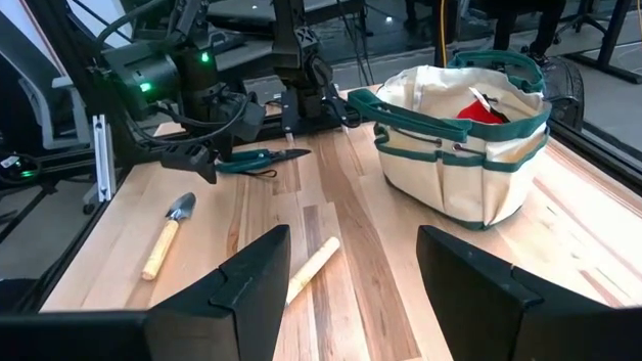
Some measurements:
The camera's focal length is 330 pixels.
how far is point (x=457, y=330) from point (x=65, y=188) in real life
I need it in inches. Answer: roughly 113 in
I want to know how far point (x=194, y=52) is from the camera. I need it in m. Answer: 0.41 m from the camera.
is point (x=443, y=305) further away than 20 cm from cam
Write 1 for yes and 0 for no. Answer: 0
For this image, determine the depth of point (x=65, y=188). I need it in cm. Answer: It's about 232 cm away.
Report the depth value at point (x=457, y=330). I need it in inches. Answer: That's 3 in.
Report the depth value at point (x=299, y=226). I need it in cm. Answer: The camera is 44 cm from point (x=299, y=226).
